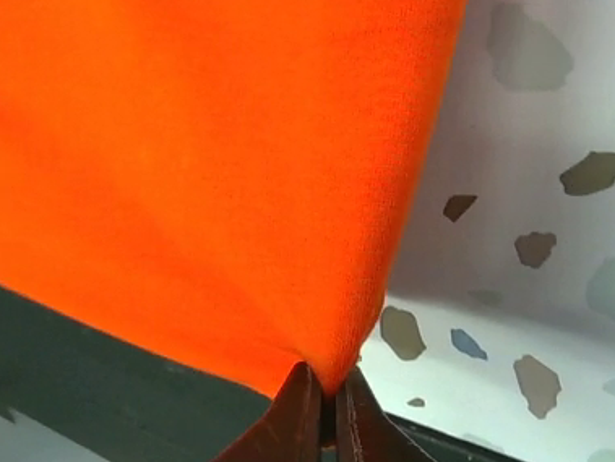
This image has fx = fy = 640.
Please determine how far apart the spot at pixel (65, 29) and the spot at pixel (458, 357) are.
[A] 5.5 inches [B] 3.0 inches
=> A
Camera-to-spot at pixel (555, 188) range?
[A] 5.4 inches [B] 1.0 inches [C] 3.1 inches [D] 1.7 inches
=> A
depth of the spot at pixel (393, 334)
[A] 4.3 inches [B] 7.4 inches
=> B
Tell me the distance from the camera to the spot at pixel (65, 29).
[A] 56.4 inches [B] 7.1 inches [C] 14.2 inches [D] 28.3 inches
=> B
